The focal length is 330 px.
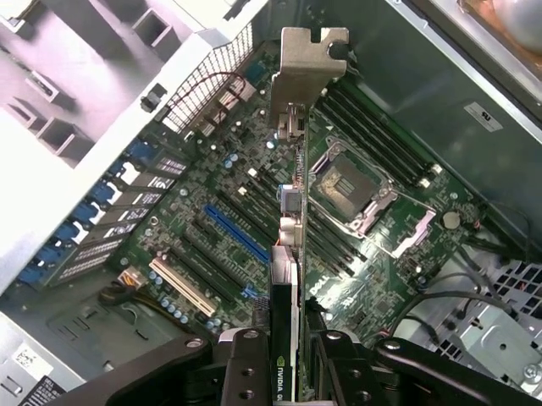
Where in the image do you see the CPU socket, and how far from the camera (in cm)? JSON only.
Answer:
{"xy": [352, 185], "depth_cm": 36.5}

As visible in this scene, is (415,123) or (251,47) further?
(415,123)

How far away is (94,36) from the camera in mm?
336

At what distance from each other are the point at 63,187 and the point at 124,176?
0.050 metres

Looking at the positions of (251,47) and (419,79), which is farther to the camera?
(251,47)

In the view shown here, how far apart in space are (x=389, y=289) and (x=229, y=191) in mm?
207

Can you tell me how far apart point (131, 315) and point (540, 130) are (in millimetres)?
368

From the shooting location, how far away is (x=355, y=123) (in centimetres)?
36.2

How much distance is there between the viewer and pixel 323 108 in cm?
36.1

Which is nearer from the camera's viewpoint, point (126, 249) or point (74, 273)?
point (74, 273)

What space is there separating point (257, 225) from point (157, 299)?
136mm

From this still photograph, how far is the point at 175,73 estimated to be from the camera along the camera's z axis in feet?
0.699

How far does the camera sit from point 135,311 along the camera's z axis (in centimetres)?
32.4

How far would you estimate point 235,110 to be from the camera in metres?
0.350

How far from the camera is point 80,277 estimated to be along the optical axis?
0.310m

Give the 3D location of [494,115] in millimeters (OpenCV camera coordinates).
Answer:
(168, -69, 248)

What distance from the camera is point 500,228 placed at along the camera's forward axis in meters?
0.386

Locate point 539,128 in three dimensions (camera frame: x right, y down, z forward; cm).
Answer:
(18.2, -5.3, 22.2)

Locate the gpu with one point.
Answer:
(288, 253)
